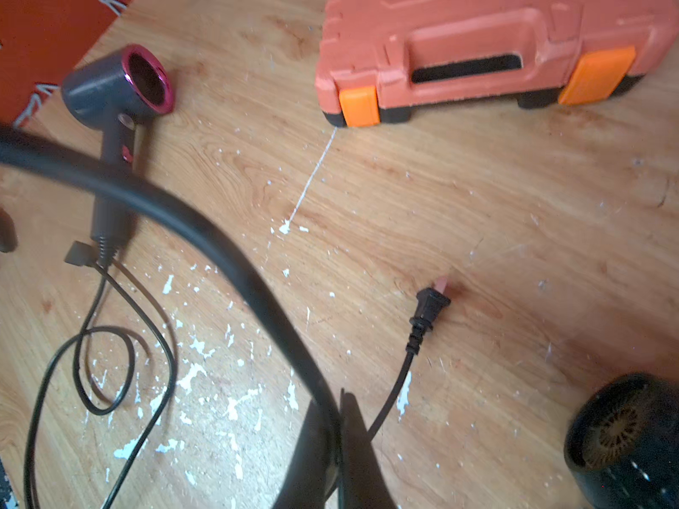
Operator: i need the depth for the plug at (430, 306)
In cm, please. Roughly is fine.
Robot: 21
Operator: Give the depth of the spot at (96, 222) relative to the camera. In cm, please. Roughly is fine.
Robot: 31
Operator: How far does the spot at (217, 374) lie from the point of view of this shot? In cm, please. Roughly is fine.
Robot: 26
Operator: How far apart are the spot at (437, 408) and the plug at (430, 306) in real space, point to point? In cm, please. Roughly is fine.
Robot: 7
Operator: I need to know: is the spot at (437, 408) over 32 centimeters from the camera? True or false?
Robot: false
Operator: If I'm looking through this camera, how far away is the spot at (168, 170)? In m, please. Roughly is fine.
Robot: 0.36
